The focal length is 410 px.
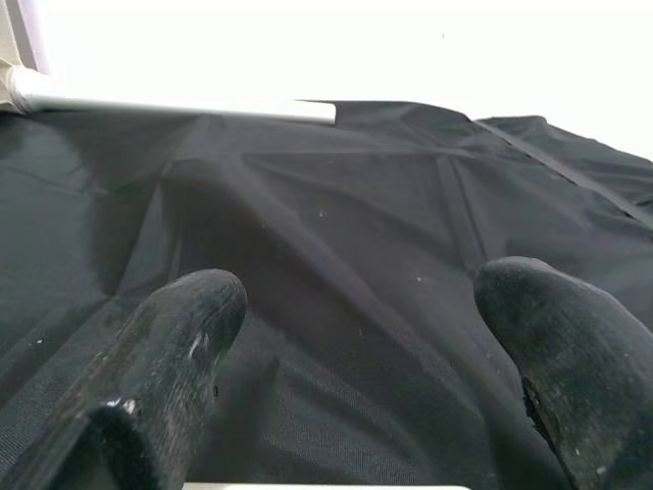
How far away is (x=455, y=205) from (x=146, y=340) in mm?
218

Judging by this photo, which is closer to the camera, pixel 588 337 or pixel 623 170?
pixel 588 337

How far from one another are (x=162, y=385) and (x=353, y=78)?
0.55 meters

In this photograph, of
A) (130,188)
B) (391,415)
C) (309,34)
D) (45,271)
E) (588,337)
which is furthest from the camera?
(309,34)

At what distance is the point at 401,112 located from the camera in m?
0.53

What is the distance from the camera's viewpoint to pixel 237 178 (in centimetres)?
24.9

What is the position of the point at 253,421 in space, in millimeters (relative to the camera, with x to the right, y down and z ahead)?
(-22, 55, 125)

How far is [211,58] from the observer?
528mm

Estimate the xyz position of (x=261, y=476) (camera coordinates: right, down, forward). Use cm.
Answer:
(-1.7, 6.4, 11.1)

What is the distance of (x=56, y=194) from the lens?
0.25 m

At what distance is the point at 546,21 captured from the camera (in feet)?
1.78

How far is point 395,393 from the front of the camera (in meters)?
0.13

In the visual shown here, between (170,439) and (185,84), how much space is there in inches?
21.65

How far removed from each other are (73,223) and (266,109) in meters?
0.30

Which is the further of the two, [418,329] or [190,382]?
[418,329]

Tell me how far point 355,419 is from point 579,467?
0.07m

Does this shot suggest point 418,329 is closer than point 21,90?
Yes

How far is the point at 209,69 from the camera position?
53.3 centimetres

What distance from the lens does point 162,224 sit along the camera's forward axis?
0.698 ft

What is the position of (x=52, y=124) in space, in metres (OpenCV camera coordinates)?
(-0.271, -0.114, 0.410)

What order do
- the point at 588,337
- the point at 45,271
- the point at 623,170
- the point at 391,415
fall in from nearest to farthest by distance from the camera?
the point at 588,337 → the point at 391,415 → the point at 45,271 → the point at 623,170

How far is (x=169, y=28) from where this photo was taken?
20.04 inches
